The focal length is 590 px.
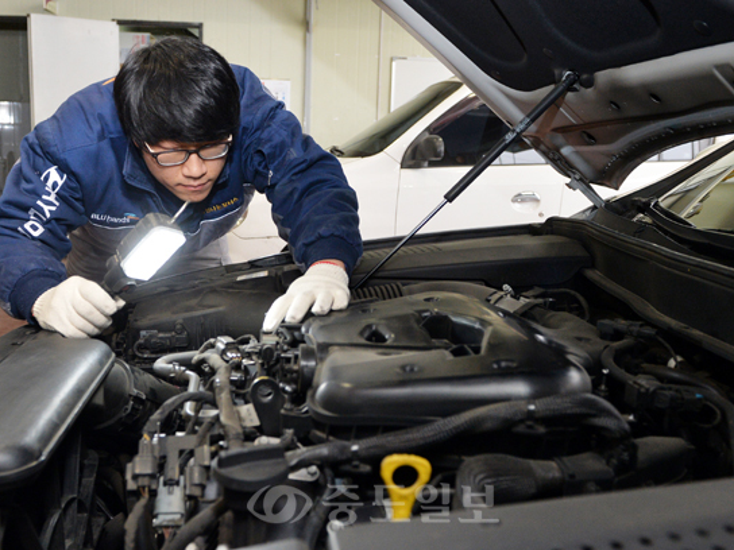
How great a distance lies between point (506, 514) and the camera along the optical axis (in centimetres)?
61

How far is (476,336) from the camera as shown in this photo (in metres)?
1.09

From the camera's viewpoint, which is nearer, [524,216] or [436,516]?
[436,516]

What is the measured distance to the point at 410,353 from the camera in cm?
96

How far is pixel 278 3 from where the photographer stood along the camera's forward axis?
6658 mm

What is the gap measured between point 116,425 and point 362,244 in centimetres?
93

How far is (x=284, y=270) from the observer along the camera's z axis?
181cm

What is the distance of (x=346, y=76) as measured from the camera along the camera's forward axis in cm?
688

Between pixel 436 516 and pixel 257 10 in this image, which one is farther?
pixel 257 10

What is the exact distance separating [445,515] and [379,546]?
91 millimetres

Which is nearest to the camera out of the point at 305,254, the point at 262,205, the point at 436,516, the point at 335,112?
the point at 436,516

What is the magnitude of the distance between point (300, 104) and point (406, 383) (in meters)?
6.48

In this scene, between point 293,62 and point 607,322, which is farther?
point 293,62

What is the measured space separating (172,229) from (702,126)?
1.29m

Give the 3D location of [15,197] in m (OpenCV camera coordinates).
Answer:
(-0.98, -0.22, 1.68)

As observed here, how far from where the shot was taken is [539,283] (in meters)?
1.72

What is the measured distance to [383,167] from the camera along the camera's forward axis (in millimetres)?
3630

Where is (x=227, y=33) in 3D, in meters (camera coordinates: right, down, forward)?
(-1.56, -2.70, 6.64)

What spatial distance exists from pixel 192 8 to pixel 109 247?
204 inches

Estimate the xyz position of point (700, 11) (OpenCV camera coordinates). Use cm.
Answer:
(59, -47, 104)

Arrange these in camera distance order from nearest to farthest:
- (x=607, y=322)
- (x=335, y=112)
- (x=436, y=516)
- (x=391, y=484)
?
(x=436, y=516), (x=391, y=484), (x=607, y=322), (x=335, y=112)

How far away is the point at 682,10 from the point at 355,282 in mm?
1034

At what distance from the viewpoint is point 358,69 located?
6874 millimetres
